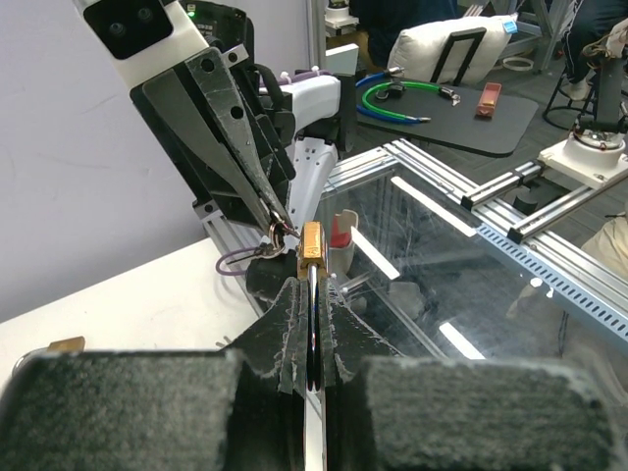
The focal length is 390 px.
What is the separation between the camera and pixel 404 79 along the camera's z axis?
1401 millimetres

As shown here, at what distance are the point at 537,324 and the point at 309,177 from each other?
1.445 feet

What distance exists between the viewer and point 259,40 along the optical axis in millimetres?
662

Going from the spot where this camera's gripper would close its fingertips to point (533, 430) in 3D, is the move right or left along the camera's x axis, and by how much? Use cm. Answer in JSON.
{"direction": "right", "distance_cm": 1.7}

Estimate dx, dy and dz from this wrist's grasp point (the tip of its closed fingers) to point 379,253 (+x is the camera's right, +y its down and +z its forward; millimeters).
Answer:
(127, 10, 610)

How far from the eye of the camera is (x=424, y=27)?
1518 mm

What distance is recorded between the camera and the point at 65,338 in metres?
0.644

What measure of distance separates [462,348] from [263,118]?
0.501 meters

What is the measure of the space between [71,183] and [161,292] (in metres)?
0.240

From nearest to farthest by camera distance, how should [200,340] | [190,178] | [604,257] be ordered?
[190,178], [200,340], [604,257]

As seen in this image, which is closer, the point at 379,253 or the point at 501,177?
the point at 379,253

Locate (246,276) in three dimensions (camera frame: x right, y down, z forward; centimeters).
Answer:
(-9.8, 5.3, 55.8)

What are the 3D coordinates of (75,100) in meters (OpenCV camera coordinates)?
(-0.360, -0.209, 0.573)

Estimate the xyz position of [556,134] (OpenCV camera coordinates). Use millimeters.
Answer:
(1565, -674, 2459)

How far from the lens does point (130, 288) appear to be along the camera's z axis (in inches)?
28.16

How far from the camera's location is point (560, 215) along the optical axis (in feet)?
2.535

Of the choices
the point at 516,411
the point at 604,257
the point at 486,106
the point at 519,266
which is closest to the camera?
the point at 516,411

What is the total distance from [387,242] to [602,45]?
68.4cm

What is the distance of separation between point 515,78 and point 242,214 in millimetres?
3585

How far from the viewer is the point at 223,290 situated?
0.700m

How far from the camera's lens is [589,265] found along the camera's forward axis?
695 millimetres

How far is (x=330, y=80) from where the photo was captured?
1.716 feet

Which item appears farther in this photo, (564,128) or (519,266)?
(564,128)

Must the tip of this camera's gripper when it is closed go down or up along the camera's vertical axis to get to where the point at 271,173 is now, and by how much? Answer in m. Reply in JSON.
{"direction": "up", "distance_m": 0.064}

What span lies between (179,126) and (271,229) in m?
0.086

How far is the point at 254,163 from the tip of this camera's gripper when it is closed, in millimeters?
98

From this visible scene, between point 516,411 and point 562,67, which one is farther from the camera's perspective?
point 562,67
